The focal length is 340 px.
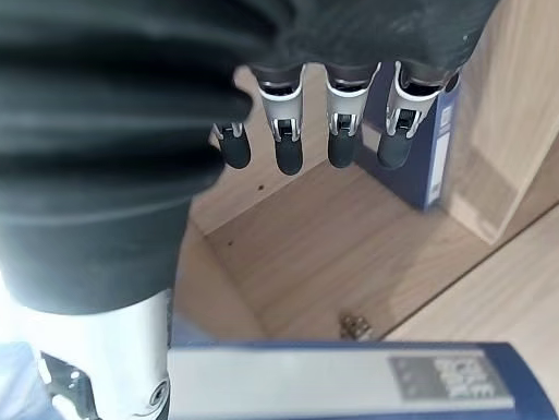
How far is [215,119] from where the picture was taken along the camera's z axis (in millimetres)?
62

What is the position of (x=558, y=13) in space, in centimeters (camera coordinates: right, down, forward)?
(25.3, -17.8, 32.5)

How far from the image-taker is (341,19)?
7.1cm

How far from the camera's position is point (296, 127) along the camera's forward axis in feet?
0.53

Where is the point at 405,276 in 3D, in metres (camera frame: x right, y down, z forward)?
(0.202, 0.107, 0.545)

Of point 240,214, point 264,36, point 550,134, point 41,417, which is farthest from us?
point 240,214

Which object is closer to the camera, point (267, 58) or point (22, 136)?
point (22, 136)

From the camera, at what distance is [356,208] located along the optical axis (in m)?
0.63

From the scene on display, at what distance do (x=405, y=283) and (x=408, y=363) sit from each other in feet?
1.31

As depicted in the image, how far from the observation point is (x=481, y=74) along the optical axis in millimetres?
423

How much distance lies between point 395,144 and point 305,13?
111mm

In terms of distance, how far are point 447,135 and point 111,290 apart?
1.750 ft

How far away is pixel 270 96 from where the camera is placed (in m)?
0.13

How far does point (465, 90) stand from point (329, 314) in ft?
1.18

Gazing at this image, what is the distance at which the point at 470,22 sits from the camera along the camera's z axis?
7.7 centimetres

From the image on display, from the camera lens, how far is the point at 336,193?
2.161 feet

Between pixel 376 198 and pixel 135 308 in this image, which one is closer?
pixel 135 308

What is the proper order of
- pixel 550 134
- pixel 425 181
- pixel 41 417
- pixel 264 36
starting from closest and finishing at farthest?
pixel 264 36, pixel 41 417, pixel 550 134, pixel 425 181

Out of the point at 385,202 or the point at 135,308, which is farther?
the point at 385,202

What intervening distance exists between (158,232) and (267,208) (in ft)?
1.94

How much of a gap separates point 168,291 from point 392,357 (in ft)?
0.45

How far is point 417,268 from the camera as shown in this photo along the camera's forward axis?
0.55 meters

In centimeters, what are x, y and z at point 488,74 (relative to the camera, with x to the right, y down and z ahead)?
(24.3, -15.6, 41.7)
